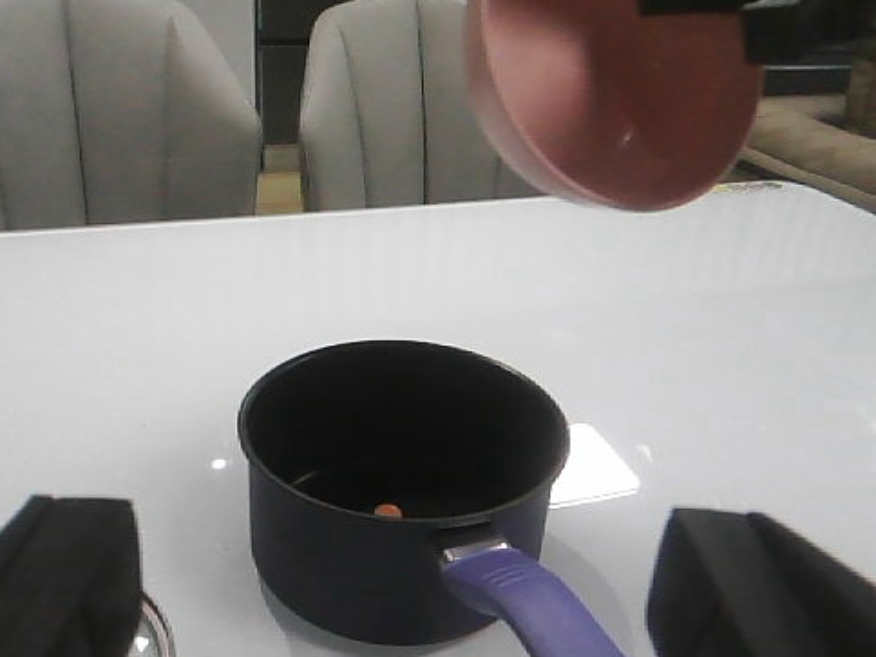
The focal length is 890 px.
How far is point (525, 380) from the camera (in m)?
0.489
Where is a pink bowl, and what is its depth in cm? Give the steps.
Position in the image: (616, 107)
Endpoints: (471, 86), (761, 86)
Size in the image = 761 − 471 = 290 px
True size ≈ 12.1 cm
Distance from the camera = focal length × true size ÷ size in the image = 890 × 12.1 ÷ 290 = 37.1 cm
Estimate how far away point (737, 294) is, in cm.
83.8
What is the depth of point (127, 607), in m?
0.097
